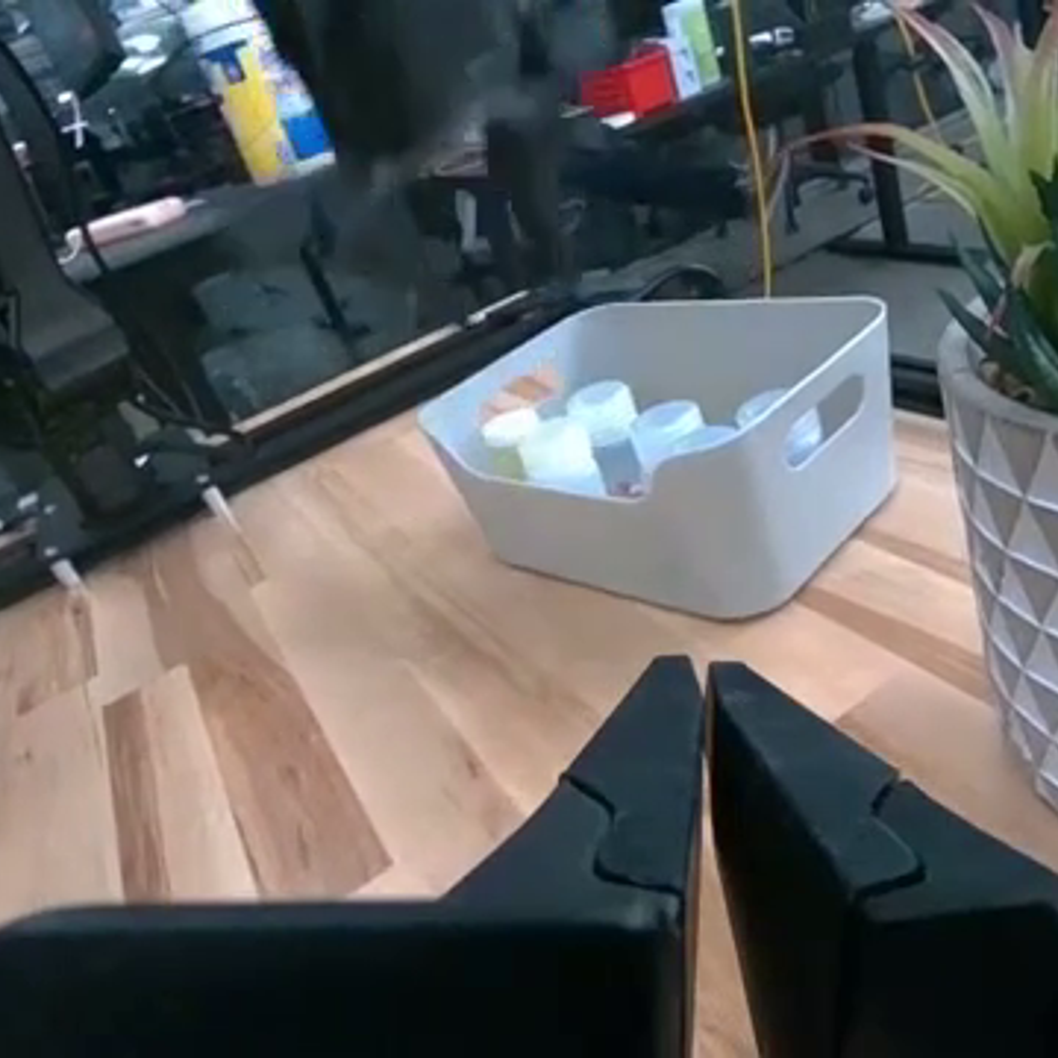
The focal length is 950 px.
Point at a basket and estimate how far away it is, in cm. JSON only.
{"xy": [677, 515], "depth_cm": 35.6}
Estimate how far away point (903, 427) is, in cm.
47.8
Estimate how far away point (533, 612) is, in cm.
43.5
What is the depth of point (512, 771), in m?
0.345
